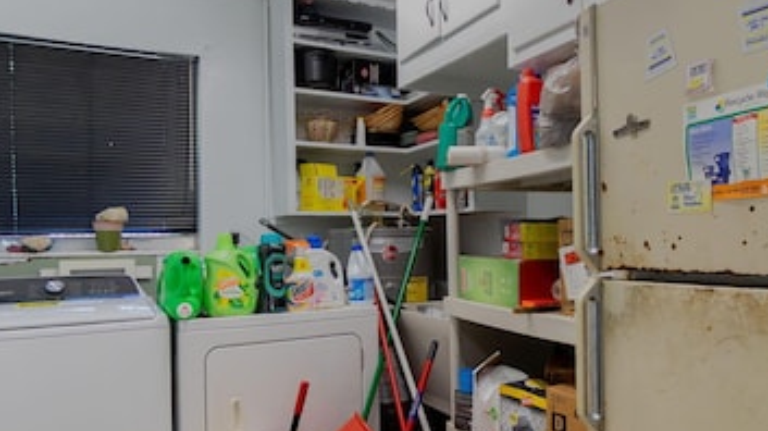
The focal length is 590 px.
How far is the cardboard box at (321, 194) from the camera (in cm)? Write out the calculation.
Edge pixels: (298, 194), (344, 194)
Physical size ≈ 25.8 cm
Size in the image = 344 − 298 = 46 px
Distance from the camera = focal length × physical size / size in the image = 590 × 25.8 / 46 = 330.9 cm
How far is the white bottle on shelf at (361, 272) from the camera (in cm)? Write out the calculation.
Edge pixels: (356, 241), (361, 303)
Physical size ≈ 26.9 cm
Size in the image = √((361 − 356)² + (303 − 241)²) = 62 px
Distance from the camera = focal length × physical size / size in the image = 590 × 26.9 / 62 = 256.0 cm
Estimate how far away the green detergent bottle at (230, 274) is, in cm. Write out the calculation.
Edge pixels: (230, 232), (230, 316)
Physical size ≈ 30.4 cm
Size in the image = 316 − 232 = 84 px
Distance from the camera = focal length × physical size / size in the image = 590 × 30.4 / 84 = 213.5 cm
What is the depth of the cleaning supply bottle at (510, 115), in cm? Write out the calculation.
Edge pixels: (510, 86), (512, 156)
Physical size ≈ 21.3 cm
Size in the image = √((512 − 510)² + (156 − 86)²) = 70 px
Distance from the camera = focal length × physical size / size in the image = 590 × 21.3 / 70 = 179.5 cm
